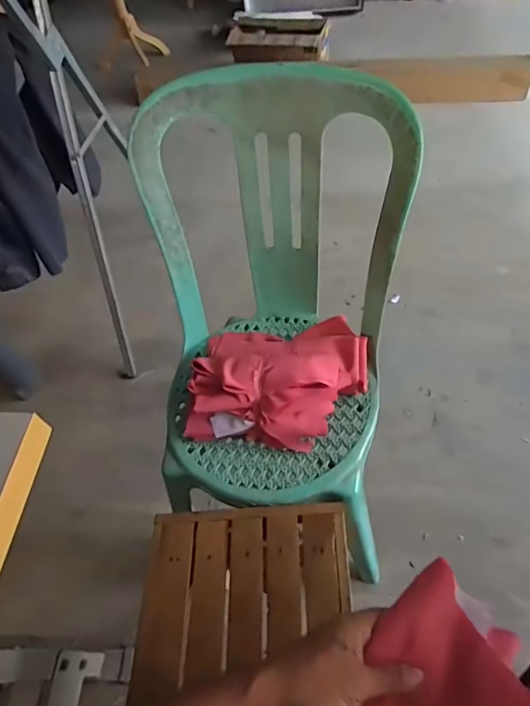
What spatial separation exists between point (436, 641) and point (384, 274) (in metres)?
0.489

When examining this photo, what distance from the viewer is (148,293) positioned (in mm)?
1510

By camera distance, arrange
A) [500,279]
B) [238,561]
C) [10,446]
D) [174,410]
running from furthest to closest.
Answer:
[500,279]
[174,410]
[238,561]
[10,446]

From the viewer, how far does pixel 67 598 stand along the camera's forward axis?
105.8 cm

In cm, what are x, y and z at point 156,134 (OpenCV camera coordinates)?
(-15.7, -32.0, 66.5)

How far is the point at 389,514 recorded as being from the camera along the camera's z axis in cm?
106.2

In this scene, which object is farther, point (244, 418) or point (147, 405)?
point (147, 405)

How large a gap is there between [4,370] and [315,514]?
1.070 metres

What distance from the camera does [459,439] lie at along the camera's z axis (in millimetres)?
1092

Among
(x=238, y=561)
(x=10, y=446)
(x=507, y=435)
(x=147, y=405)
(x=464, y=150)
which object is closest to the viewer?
(x=10, y=446)

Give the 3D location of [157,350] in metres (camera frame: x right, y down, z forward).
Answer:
(-0.364, -0.010, 1.570)

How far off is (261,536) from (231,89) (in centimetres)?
64.1

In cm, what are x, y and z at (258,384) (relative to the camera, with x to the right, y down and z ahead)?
(-0.9, 4.8, 70.5)

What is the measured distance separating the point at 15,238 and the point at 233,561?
1059 millimetres

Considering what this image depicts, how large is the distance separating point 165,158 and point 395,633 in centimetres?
150.8

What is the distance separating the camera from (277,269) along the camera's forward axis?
0.831 m

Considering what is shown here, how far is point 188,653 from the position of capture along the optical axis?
599mm

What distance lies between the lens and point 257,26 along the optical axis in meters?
2.127

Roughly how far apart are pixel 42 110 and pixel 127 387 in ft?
2.665

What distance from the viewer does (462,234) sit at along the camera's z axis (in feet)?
5.170

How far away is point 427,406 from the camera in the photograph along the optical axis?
1175mm

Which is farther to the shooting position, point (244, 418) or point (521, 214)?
point (521, 214)

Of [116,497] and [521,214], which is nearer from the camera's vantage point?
[116,497]
